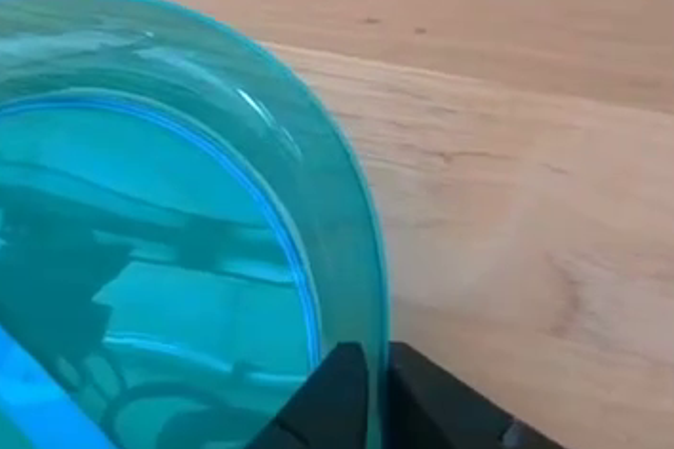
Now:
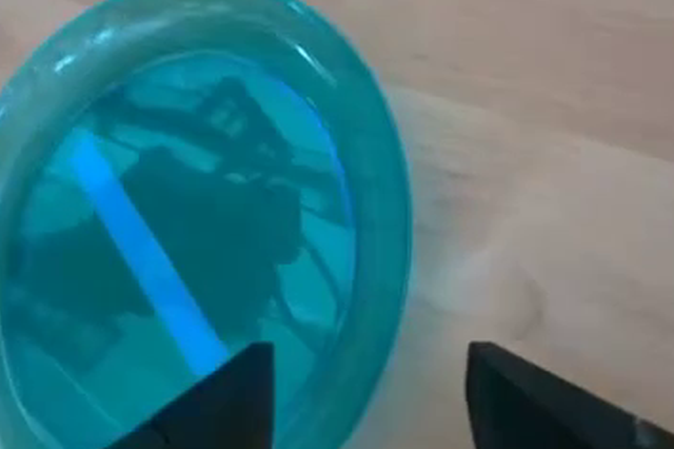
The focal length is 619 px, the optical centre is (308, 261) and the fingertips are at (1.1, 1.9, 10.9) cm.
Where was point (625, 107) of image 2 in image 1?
[619, 62]
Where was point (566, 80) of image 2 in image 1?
[548, 37]
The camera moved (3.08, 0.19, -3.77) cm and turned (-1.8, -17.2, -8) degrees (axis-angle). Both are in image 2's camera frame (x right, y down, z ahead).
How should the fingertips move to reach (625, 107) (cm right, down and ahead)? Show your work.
Match in image 1: (619, 62)
Lens distortion: small
Corrected for the turn = (619, 62) rotated by (1.8, 17.2, 8) degrees = (945, 60)
Disparity in x = 945 - 625 = 320 px
Pixels from centre = 945 - 308 = 637 px
Depth = (focal length * move right - pixels from centre * move ahead) / disparity = (619 * 3.08 - 637 * (-3.77)) / 320 = (1906.52 - (-2401.49)) / 320 = 4308.01 / 320 = 13.5 cm
Right of the camera = (x - centre x) * depth / focal length = (625 - 308) * 13.5 / 619 = 6.9 cm
Down from the camera = (y - centre y) * depth / focal length = (107 - 261) * 13.5 / 619 = -3.4 cm
From the fingertips = (right, down, depth) - fingertips = (6.9, -3.4, 13.5) - (1.1, 1.9, 10.9) = (5.8, -5.3, 2.6) cm
Would closing now pinch that exact spot? no
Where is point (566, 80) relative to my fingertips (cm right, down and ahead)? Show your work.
Match in image 1: (548, 37)
Lens distortion: small
Corrected for the turn = (548, 37) rotated by (1.8, 17.2, 8) degrees = (843, 25)
Disparity in x = 843 - 566 = 277 px
Pixels from centre = 843 - 308 = 535 px
Depth = (focal length * move right - pixels from centre * move ahead) / disparity = (619 * 3.08 - 535 * (-3.77)) / 277 = (1906.52 - (-2016.95)) / 277 = 3923.47 / 277 = 14.2 cm
Right of the camera = (x - centre x) * depth / focal length = (566 - 308) * 14.2 / 619 = 5.9 cm
Down from the camera = (y - centre y) * depth / focal length = (80 - 261) * 14.2 / 619 = -4.2 cm
From the fingertips = (right, down, depth) - fingertips = (5.9, -4.2, 14.2) - (1.1, 1.9, 10.9) = (4.8, -6.1, 3.3) cm
Would closing now pinch that exact spot? no
